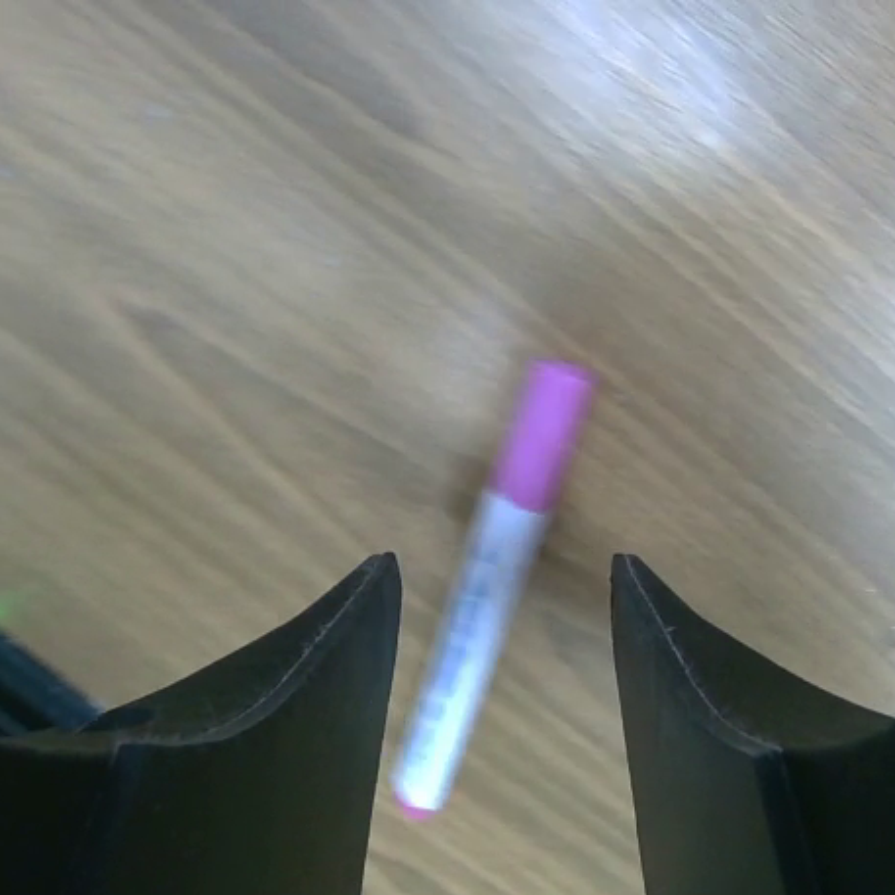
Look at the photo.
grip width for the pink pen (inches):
0.6
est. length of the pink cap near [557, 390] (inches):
1.3
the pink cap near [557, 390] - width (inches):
0.6
